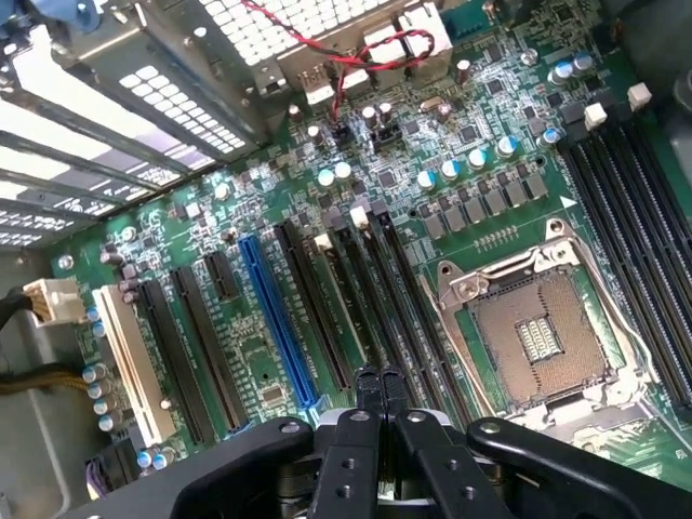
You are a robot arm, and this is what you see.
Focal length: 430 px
<question>Can you measure the point at (x=475, y=335) to the empty processor socket near (x=536, y=336) (centimetres)?</question>
<answer>Looks like 2.9 cm.</answer>
<question>Can you measure the point at (x=28, y=260) to the point at (x=630, y=383) (centimetres)?</question>
<answer>Looks like 31.9 cm.</answer>
<question>Can you measure the point at (x=44, y=306) to the point at (x=27, y=196) (centimetres)?</question>
<answer>Looks like 6.0 cm.</answer>
<question>Can you measure the point at (x=636, y=440) to the point at (x=581, y=63) (centimetres)?</question>
<answer>Looks like 17.9 cm.</answer>
<question>What's the distance from my viewpoint to the empty processor socket near (x=536, y=336) (centimetres)?</question>
<answer>It's about 20.4 cm away.</answer>
<question>Tell me how far into the scene the point at (x=28, y=260) sits, measured from the camera. (Unit: centimetres)</question>
<answer>Roughly 23.6 cm.</answer>
